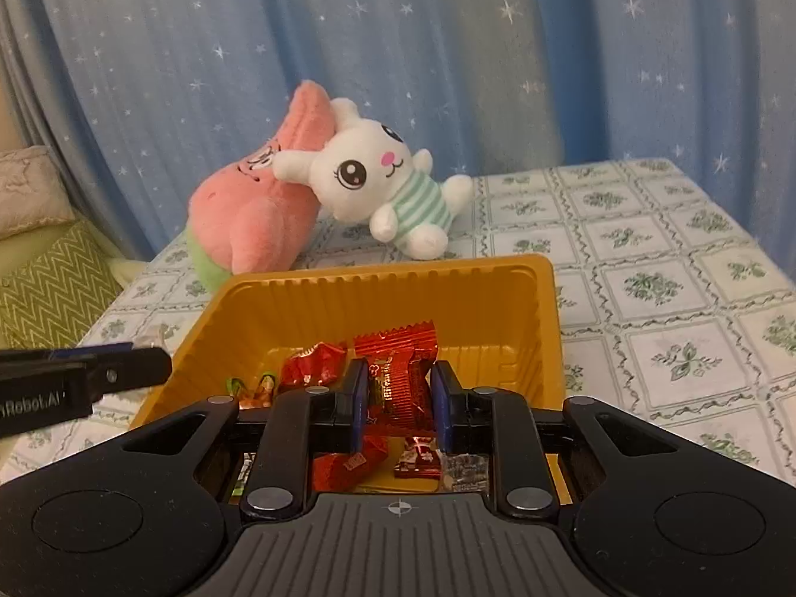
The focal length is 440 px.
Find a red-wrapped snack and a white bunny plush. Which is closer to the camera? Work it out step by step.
Red-wrapped snack: pixel (319, 364), depth ≈ 31.4 cm
White bunny plush: pixel (365, 174), depth ≈ 41.0 cm
Depths: 31.4 < 41.0
Closer: red-wrapped snack
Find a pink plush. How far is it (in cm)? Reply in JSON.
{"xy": [250, 222], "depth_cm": 39.4}
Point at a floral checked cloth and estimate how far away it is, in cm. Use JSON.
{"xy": [684, 326], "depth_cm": 28.9}
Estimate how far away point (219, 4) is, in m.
0.671
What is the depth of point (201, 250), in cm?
42.3
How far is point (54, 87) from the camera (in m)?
0.927
